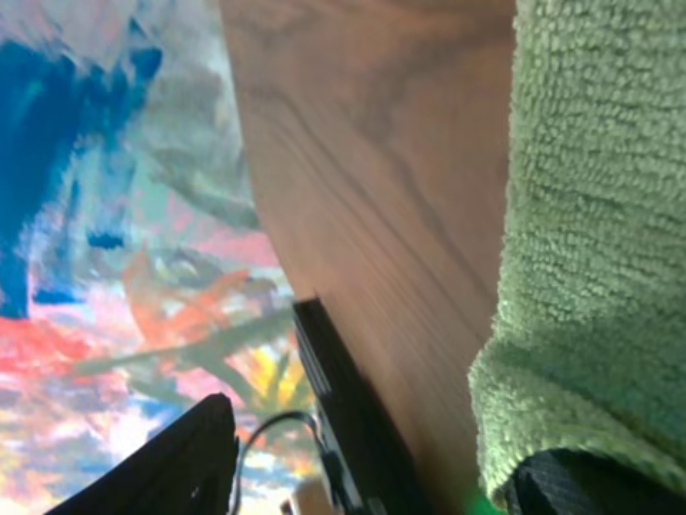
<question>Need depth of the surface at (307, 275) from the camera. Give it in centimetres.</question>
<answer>38.5 cm from the camera.</answer>
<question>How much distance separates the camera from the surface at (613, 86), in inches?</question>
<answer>Somewhere near 2.9 in.</answer>
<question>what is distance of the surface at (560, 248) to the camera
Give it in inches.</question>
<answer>Its depth is about 3.4 in.</answer>
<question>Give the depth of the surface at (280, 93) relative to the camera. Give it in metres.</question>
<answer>I'd estimate 0.330 m.</answer>
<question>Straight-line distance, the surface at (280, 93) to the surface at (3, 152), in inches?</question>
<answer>About 27.5 in, straight-line.</answer>
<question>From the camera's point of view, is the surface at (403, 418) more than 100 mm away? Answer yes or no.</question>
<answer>Yes</answer>
